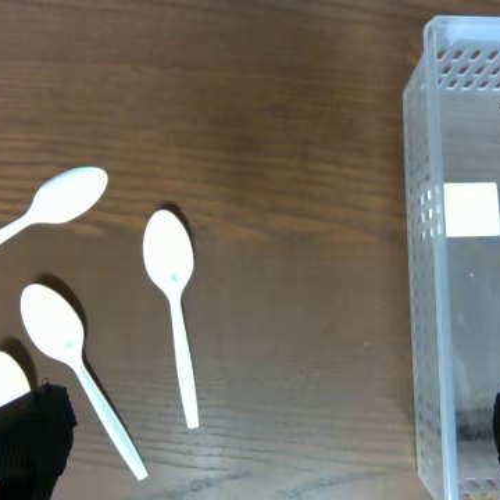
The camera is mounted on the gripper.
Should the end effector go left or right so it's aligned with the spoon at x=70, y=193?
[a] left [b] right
a
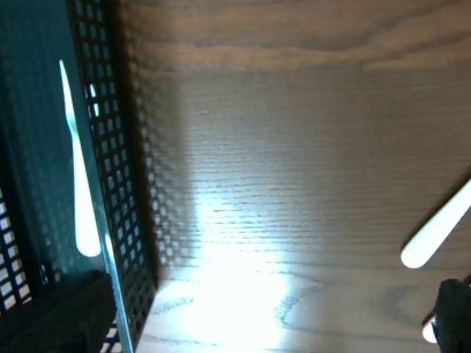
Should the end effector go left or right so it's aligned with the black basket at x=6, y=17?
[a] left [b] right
a
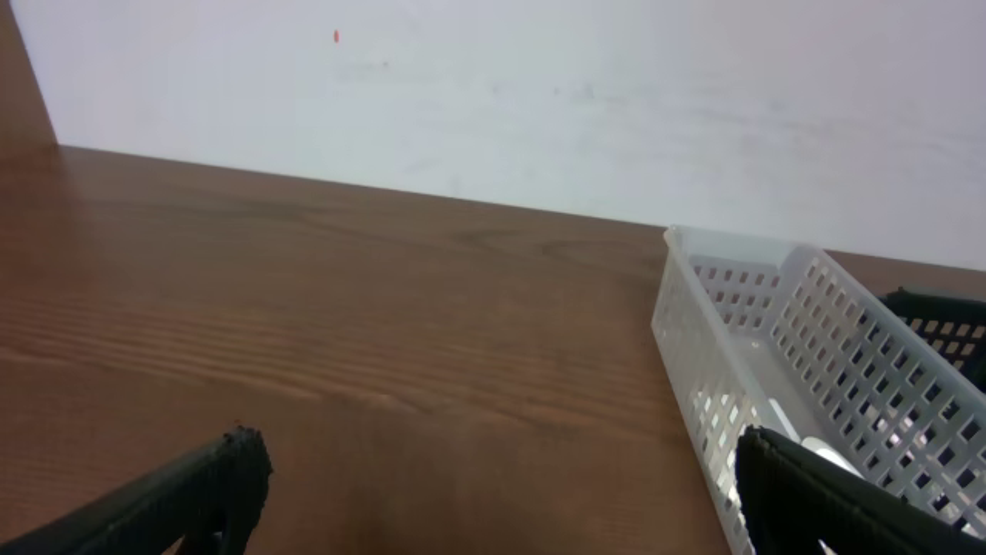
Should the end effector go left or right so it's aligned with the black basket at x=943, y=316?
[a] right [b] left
a
